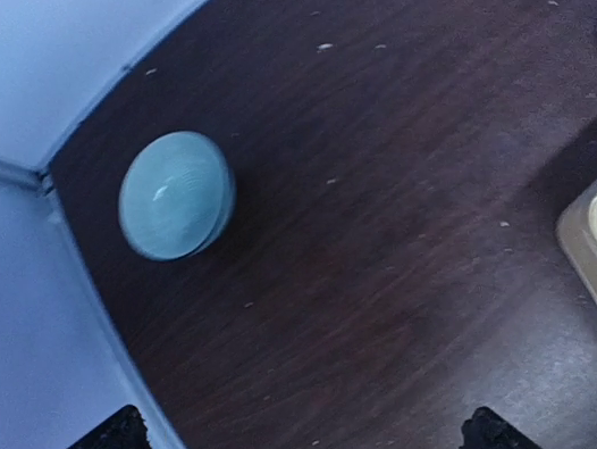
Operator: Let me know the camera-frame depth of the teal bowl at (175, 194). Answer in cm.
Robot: approximately 34.6 cm
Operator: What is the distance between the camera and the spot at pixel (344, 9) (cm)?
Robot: approximately 35.8 cm
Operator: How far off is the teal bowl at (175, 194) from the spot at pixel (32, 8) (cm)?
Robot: approximately 27.4 cm
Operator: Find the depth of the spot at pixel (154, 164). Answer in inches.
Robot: approximately 13.0 in
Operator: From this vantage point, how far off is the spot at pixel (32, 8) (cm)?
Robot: approximately 30.1 cm
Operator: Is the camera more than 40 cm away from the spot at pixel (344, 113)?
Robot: no
